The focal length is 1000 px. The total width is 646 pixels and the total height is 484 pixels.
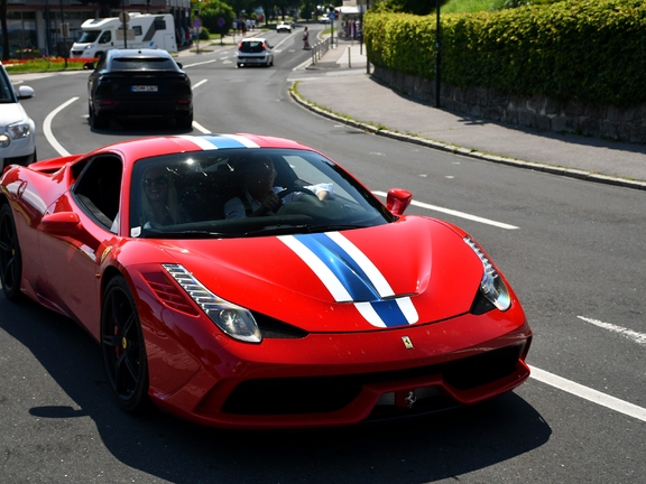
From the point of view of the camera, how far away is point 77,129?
68.7 ft

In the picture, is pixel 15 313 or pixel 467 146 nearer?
pixel 15 313

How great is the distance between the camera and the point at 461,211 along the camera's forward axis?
444 inches

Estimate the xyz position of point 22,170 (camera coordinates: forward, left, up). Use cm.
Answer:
(728, 219, 52)

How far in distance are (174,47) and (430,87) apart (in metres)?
43.2

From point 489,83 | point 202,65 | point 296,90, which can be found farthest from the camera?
point 202,65

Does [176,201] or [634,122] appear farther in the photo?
[634,122]

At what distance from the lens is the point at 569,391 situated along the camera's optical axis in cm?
520

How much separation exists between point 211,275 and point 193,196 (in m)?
0.95

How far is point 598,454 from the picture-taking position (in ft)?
14.3

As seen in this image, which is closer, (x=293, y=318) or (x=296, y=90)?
(x=293, y=318)

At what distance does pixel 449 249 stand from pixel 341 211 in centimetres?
70

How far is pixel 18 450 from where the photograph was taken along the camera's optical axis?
177 inches

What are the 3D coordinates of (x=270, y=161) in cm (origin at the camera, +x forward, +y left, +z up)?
(581, 30, 47)

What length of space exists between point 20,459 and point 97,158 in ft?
7.77

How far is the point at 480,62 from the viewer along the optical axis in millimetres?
21840

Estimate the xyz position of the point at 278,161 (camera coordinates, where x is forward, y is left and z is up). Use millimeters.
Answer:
(5842, 259, 469)

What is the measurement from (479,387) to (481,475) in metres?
0.53

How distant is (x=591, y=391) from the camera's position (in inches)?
205

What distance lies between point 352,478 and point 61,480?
1.22 m

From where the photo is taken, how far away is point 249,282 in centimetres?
453

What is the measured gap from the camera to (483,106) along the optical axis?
22076 mm

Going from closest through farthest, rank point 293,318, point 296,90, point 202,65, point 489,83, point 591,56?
1. point 293,318
2. point 591,56
3. point 489,83
4. point 296,90
5. point 202,65
